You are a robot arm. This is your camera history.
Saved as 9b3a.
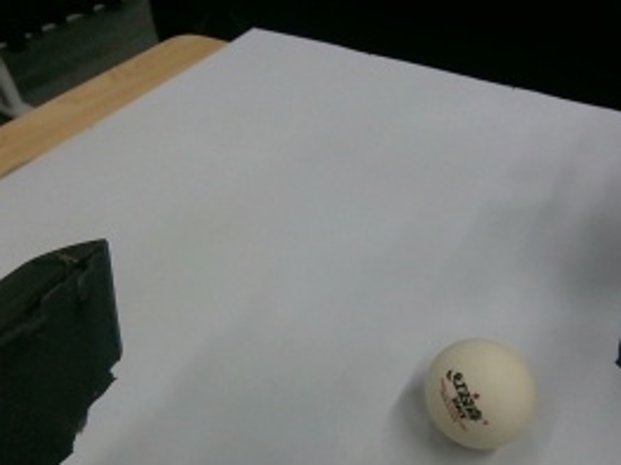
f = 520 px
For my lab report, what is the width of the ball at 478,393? 1.5 inches
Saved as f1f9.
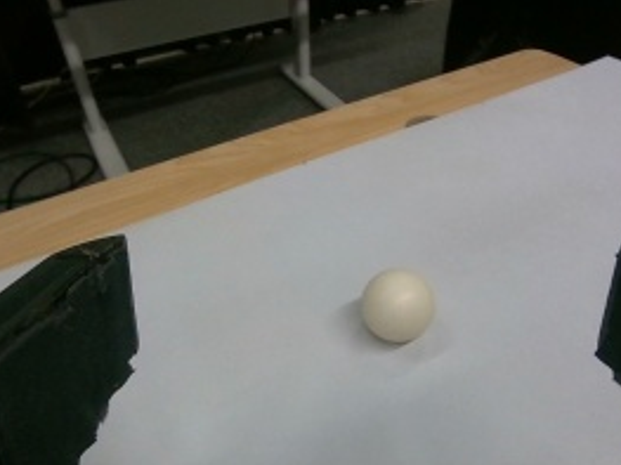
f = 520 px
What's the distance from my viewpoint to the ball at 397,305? 10.5 inches
